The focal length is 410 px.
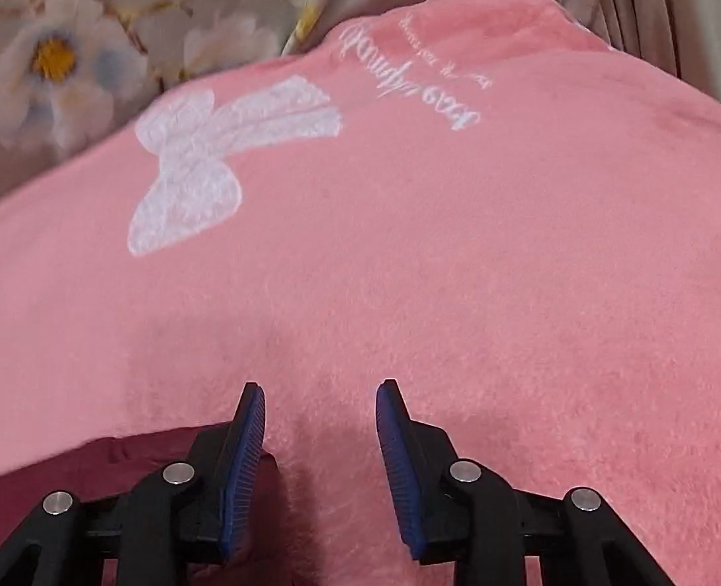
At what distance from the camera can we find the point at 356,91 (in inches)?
15.48

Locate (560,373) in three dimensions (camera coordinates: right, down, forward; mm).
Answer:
(89, 35, 163)

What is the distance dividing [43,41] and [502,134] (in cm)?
49.3

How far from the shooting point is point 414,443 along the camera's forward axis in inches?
3.33

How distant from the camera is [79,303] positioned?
0.27m

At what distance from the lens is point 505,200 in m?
0.24

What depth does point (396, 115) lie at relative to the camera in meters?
0.33

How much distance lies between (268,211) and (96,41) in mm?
343

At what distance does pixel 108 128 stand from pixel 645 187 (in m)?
0.59

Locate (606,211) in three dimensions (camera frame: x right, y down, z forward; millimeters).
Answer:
(154, -49, 218)

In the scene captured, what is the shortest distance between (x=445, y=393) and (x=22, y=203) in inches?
20.88

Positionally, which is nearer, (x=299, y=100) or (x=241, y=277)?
(x=241, y=277)

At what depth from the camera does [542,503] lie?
69 millimetres

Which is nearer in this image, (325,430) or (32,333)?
(325,430)

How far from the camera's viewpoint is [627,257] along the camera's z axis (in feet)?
0.64

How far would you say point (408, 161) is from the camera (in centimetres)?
28.4

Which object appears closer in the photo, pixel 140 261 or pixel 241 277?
pixel 241 277
